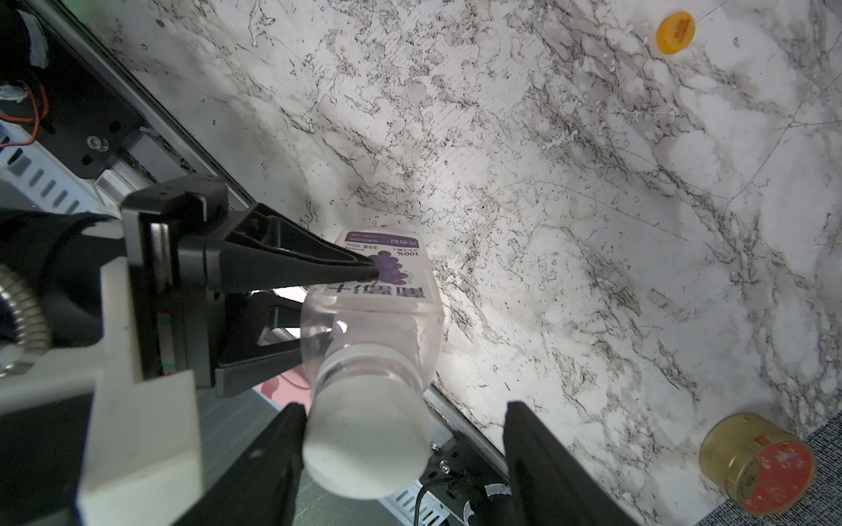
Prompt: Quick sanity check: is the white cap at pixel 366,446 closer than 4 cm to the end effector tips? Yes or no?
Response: yes

